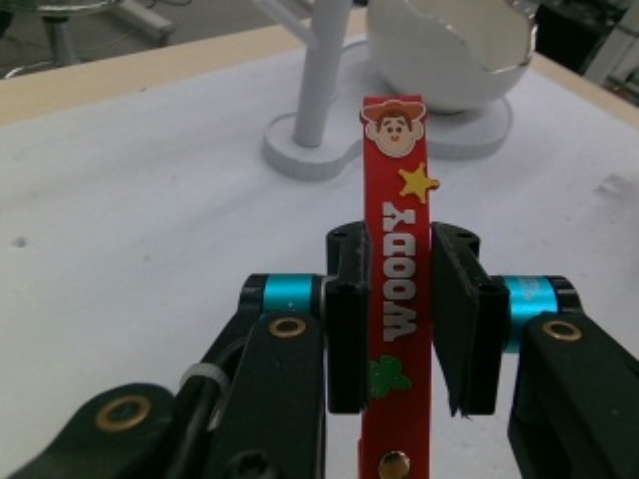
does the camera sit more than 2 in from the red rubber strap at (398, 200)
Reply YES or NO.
YES
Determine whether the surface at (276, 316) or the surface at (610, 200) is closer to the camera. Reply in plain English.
Of the surface at (276, 316) and the surface at (610, 200), the shallower in depth is the surface at (276, 316).
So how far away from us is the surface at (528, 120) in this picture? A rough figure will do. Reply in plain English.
In camera coordinates, the surface at (528, 120) has a depth of 16 in.
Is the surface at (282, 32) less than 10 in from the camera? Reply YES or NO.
NO
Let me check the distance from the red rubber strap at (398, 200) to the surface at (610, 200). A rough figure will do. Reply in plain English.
The Euclidean distance from the red rubber strap at (398, 200) to the surface at (610, 200) measures 13 in.
